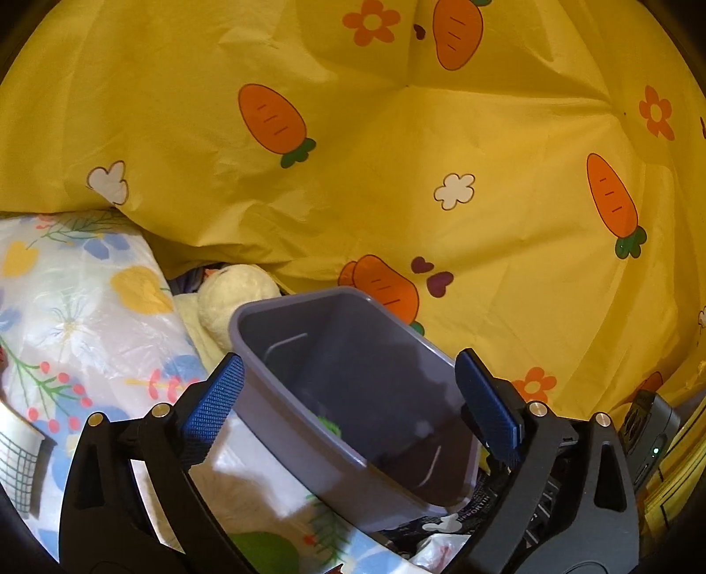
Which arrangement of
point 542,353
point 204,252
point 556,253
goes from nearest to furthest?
point 556,253 → point 542,353 → point 204,252

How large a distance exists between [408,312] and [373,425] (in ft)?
0.67

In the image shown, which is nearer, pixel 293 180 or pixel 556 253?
pixel 556 253

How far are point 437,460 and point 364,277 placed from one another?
0.31 metres

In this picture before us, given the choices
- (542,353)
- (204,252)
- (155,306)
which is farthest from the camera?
(204,252)

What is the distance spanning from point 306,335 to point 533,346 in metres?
0.35

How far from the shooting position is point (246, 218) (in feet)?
1.41

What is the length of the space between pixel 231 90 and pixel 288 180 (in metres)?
0.19

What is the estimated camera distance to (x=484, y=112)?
1.081ft

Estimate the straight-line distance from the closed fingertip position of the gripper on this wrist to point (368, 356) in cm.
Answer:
25.4

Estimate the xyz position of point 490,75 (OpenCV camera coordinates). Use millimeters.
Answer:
(217, -317, 279)

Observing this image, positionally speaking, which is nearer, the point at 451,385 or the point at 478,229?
the point at 451,385

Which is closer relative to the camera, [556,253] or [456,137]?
[556,253]

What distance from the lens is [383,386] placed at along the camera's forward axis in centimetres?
36.6

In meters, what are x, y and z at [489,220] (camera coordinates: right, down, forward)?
(0.207, -0.090, 0.353)

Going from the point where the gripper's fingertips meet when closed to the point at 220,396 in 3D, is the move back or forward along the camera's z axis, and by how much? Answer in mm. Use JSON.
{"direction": "back", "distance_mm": 44}

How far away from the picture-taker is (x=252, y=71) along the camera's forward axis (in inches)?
10.50

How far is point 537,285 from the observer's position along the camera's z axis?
33.8 centimetres

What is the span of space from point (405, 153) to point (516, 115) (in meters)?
0.21

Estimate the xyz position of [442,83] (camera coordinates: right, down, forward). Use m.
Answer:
(0.158, -0.336, 0.345)

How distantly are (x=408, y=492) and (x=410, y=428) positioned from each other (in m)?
0.24

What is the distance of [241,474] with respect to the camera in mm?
153

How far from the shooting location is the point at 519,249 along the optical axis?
0.34 m

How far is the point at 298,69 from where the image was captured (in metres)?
0.29

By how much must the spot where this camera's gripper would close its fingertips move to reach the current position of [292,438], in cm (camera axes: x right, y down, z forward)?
(-4.0, 7.6, 3.3)

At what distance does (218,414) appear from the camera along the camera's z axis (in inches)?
3.24

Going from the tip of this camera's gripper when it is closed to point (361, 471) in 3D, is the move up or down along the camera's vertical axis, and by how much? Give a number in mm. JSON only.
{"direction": "down", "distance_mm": 81}
